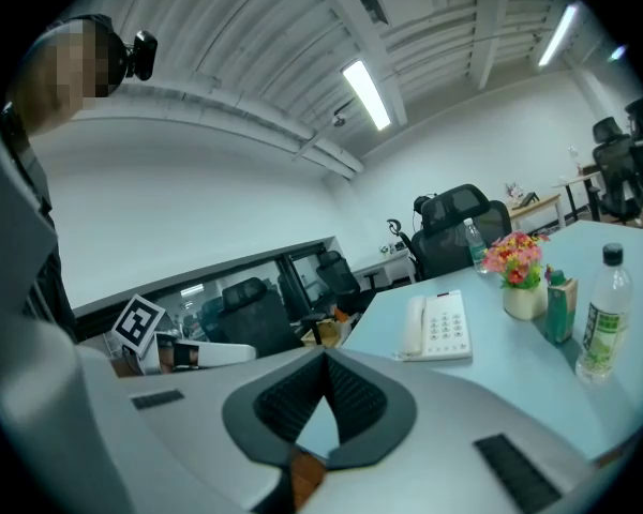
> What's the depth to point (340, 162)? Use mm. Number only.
2311
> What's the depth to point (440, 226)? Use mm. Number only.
665
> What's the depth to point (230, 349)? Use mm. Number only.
165
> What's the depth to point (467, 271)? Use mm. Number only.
561
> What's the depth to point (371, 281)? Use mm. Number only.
1938
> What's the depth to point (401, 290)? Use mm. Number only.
755
